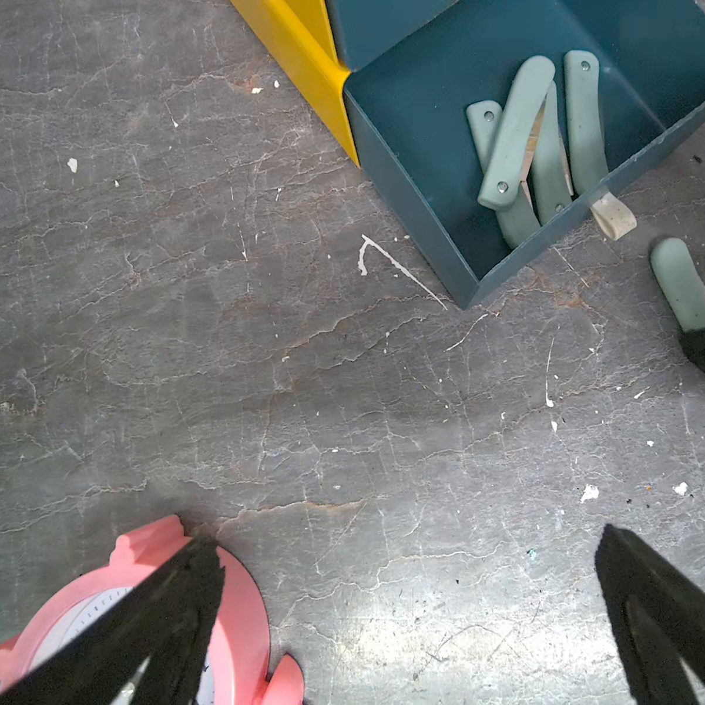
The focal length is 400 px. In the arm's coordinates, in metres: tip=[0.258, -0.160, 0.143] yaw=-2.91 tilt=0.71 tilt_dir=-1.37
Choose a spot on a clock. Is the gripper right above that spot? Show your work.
Clock: at (234, 671)
Going straight down, the gripper lands at: (406, 491)
Error right in the image ~ -0.076 m
Error up in the image ~ -0.066 m
Image right, in the arm's axes = (cos(yaw), sin(yaw)) = (cos(-2.91), sin(-2.91)) = (-0.973, -0.230)
Image up, in the arm's axes = (-sin(yaw), cos(yaw)) = (0.230, -0.973)
Move = error right * image right + error up * image up = -0.076 * (-0.973, -0.230) + (-0.066) * (0.230, -0.973) = (0.059, 0.082) m
Goal = tip + move = (0.258, -0.160) + (0.059, 0.082) = (0.317, -0.078) m
Length of the move = sqrt(0.059**2 + 0.082**2) = 0.101 m
Lined up (within 0.02 m)? 0.101 >= 0.02, so no
